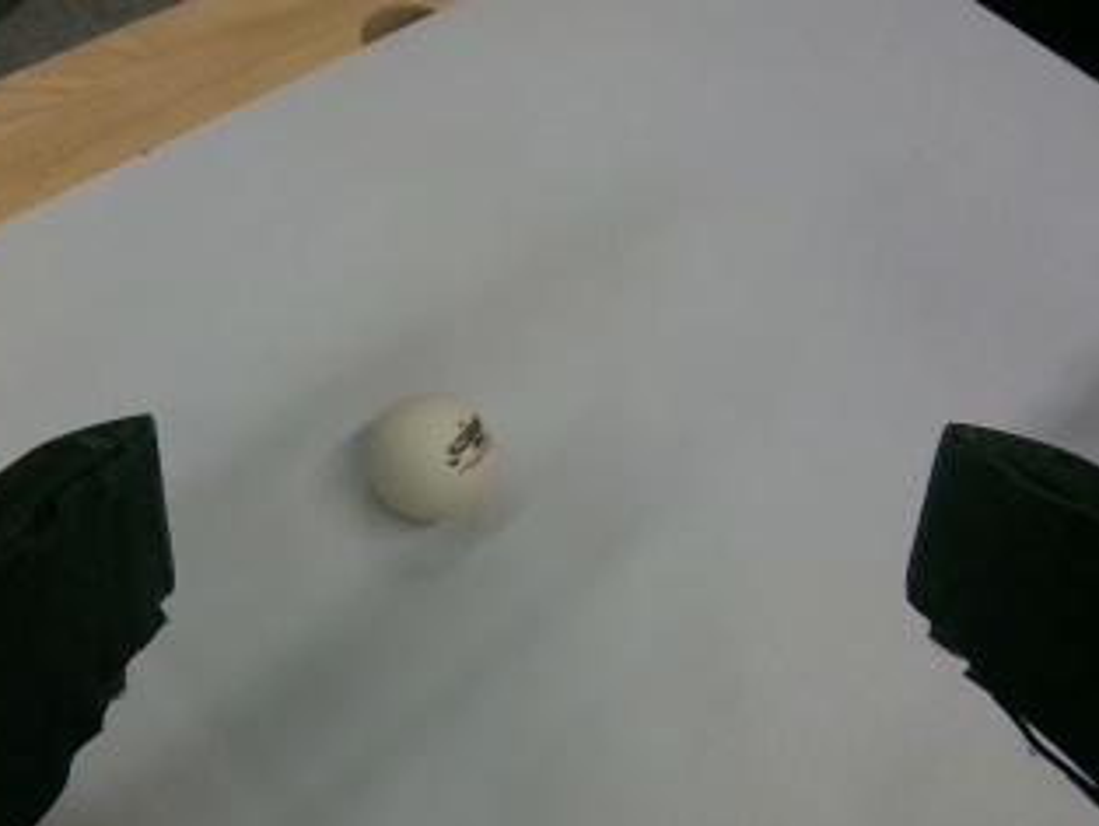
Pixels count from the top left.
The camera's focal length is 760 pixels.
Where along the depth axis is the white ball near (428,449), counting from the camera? 22.0 centimetres
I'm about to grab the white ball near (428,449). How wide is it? 3.8 centimetres
